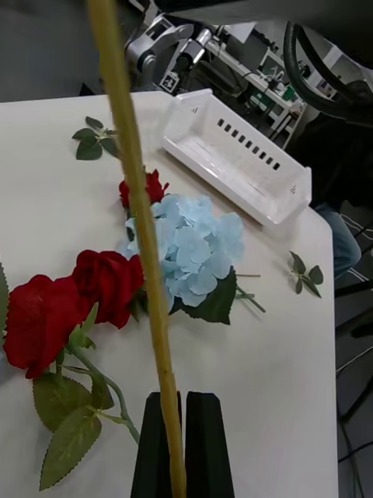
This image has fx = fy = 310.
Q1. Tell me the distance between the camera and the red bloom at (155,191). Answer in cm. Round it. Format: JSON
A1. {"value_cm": 48}

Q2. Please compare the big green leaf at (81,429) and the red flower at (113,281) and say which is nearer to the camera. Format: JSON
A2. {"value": "big green leaf"}

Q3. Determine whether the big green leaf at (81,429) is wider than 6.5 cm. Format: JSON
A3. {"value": false}

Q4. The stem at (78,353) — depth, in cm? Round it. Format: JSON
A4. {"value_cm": 27}

